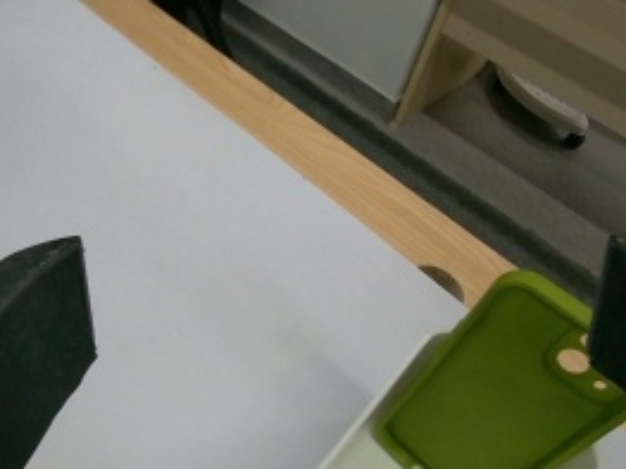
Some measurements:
Measure how much further back the spot at (239, 1) is relative to the spot at (255, 96).
About 121.7 centimetres
Measure how much further back the spot at (603, 151) is relative to the spot at (210, 310).
About 150.4 centimetres
Measure how much further back the spot at (258, 91) is relative to the spot at (239, 308).
About 20.9 centimetres
